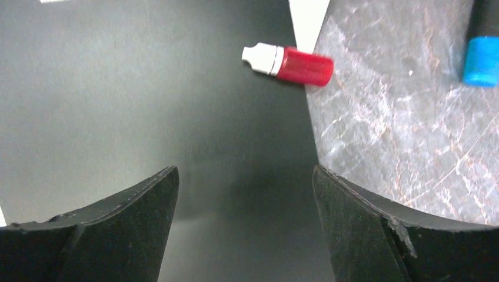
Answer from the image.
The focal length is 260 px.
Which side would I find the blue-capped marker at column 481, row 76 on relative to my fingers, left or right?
right
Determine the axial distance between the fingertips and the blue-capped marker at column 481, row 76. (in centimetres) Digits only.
7.4
